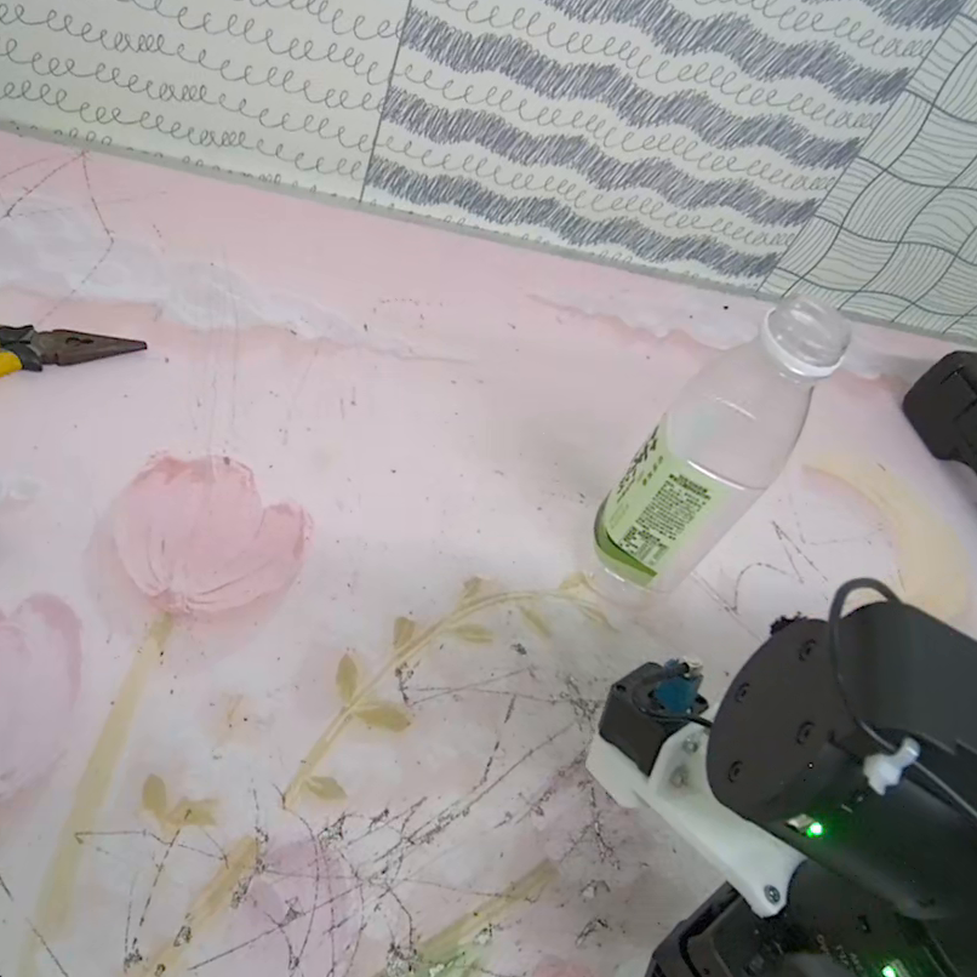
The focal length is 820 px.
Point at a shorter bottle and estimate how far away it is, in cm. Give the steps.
Pixel: (712, 457)
Edges: (668, 411), (768, 484)
Size in pixels = sqrt((768 - 668)^2 + (484 - 411)^2) = 124 px
Actual size: about 6.3 cm
Distance from the camera = focal length * actual size / size in pixels = 820 * 6.3 / 124 = 41.7 cm
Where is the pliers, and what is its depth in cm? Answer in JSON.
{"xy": [17, 346], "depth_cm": 49.3}
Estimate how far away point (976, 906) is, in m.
0.211
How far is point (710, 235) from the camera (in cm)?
77.4
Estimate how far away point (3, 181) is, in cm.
59.2
